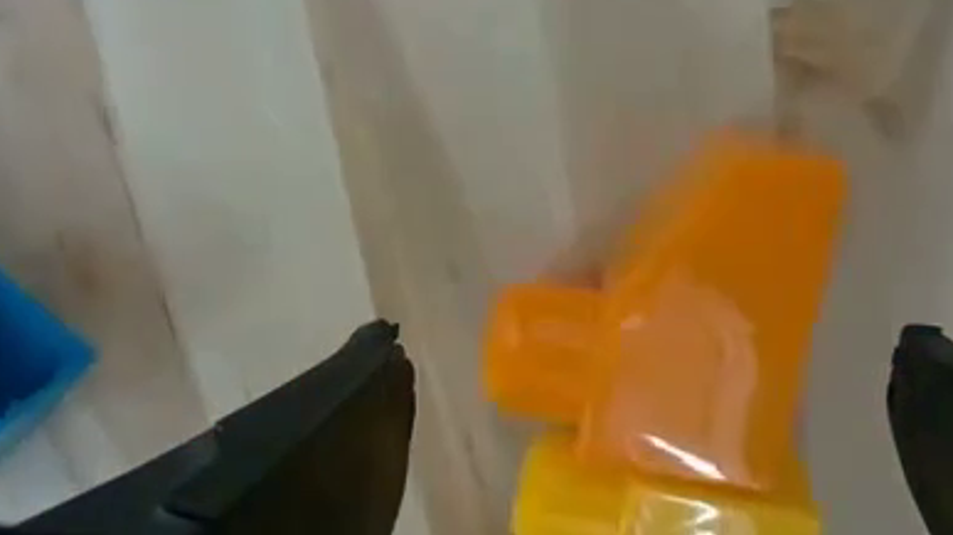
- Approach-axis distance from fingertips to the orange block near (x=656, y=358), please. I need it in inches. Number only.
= 1
